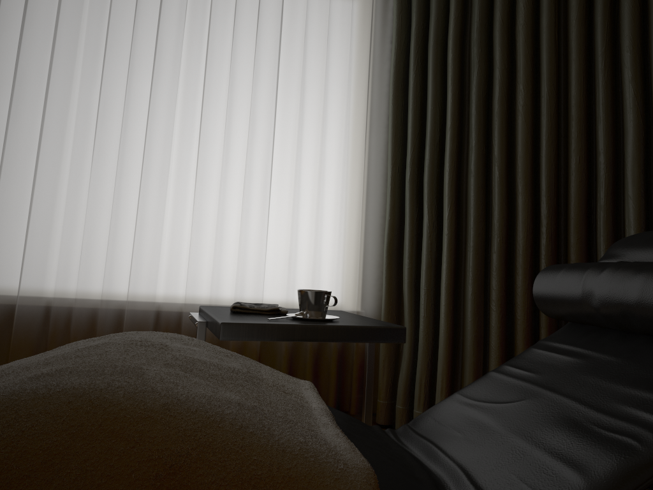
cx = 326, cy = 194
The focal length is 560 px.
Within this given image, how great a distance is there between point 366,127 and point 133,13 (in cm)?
118

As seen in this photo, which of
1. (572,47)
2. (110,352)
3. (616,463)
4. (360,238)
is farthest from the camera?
(360,238)

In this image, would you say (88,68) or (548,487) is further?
(88,68)

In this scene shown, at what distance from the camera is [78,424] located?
2.03 ft

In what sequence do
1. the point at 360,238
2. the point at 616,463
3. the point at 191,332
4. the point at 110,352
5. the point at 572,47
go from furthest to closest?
the point at 360,238, the point at 191,332, the point at 572,47, the point at 110,352, the point at 616,463

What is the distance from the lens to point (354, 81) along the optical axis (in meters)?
2.68

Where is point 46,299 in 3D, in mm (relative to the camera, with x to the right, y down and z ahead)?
(-1171, 441, 2359)

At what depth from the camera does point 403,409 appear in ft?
7.61

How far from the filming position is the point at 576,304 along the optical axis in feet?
3.85

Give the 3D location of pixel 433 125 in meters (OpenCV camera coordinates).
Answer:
(0.46, -0.30, 2.42)

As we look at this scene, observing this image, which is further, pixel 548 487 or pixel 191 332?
pixel 191 332

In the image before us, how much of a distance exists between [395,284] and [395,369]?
364mm

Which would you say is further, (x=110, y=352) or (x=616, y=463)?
(x=110, y=352)

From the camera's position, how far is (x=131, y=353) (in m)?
0.88

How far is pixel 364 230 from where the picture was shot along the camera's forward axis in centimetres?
256

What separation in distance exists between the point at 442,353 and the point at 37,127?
195 cm

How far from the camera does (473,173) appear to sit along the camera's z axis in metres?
2.28

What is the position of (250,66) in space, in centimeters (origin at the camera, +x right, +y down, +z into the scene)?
(-35, -59, 261)

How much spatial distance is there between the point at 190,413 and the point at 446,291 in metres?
1.72

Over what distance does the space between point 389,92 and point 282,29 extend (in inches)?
23.3

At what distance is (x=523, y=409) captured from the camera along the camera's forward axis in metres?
1.05

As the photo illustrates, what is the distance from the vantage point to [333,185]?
2.61 metres

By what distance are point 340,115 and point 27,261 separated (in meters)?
1.49
